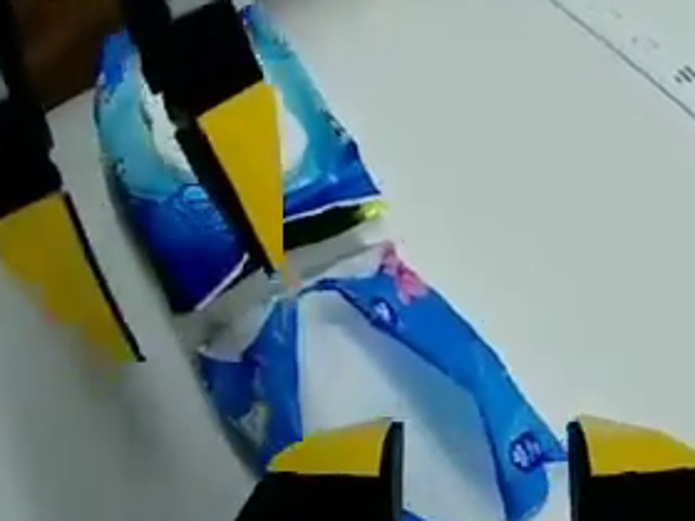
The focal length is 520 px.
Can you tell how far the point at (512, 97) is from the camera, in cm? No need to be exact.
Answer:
30 centimeters
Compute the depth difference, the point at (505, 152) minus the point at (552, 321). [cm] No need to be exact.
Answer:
5 centimeters
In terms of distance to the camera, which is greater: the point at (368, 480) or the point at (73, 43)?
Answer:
the point at (73, 43)
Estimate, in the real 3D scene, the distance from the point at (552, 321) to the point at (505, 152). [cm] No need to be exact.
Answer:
10 centimeters
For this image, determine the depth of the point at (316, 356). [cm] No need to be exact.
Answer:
18 centimeters
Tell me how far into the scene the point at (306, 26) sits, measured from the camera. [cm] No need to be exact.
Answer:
34 centimeters
